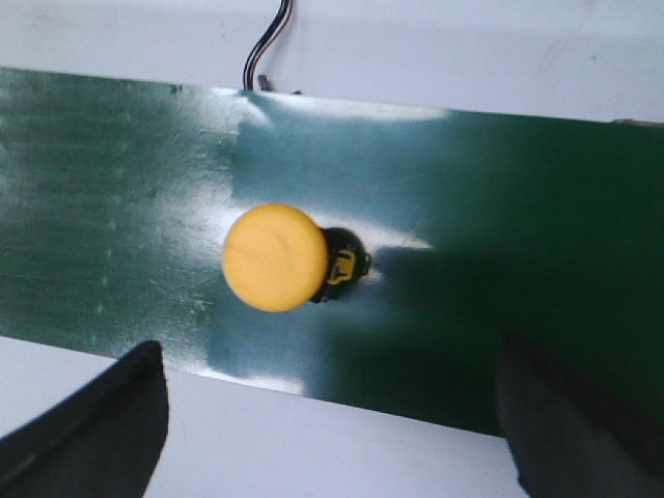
The real-world width of the yellow button @ [275, 248] is close to 3 centimetres.
The camera is separated from the yellow button @ [275, 248] by 15 centimetres.
